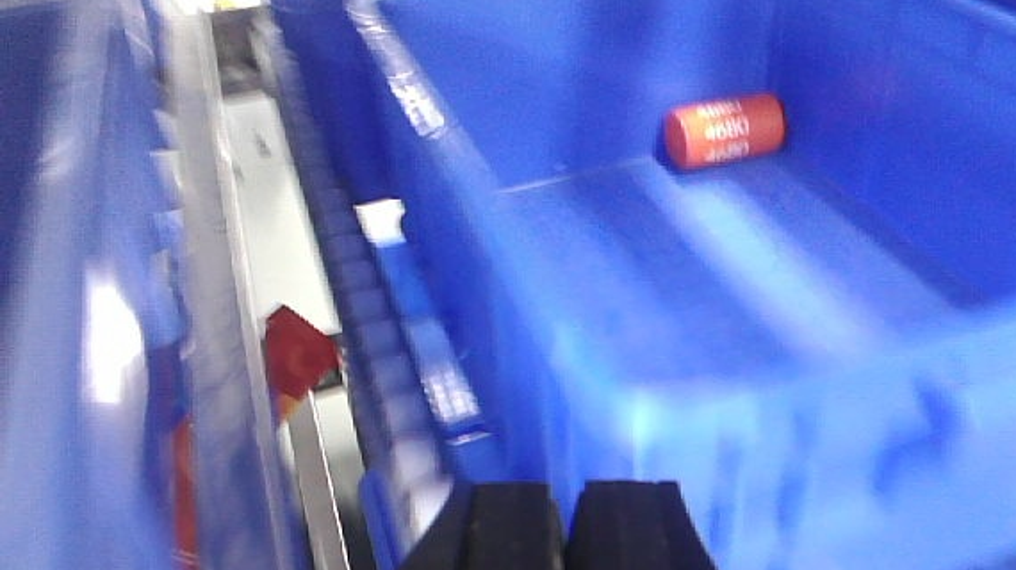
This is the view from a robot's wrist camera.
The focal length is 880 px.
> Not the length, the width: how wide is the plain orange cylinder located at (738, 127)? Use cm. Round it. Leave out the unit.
5
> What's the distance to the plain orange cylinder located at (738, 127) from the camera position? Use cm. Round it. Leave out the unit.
64
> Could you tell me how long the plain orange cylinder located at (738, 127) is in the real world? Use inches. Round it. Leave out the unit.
4
